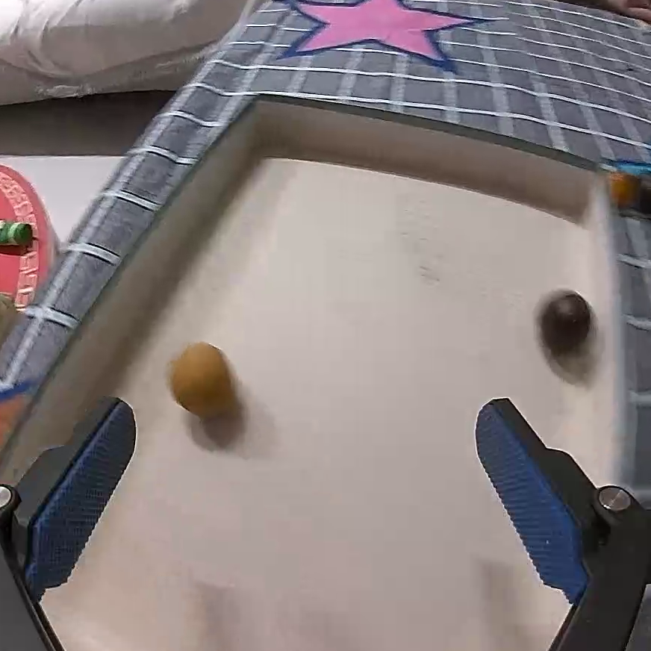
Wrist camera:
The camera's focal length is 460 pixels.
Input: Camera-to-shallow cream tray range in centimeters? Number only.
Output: 13.0
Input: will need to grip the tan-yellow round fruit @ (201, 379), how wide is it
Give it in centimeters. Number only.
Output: 2.3
